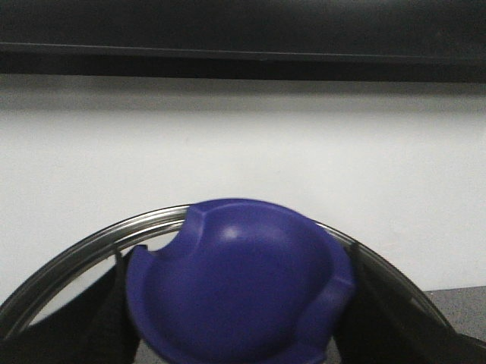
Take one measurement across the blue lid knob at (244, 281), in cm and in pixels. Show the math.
Real span: about 5.6 cm
Edge pixels: (127, 281), (353, 281)
Span in pixels = 353 - 127 = 226 px
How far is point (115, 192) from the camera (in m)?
0.397
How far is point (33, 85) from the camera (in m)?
0.342
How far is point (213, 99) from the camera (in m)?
0.375
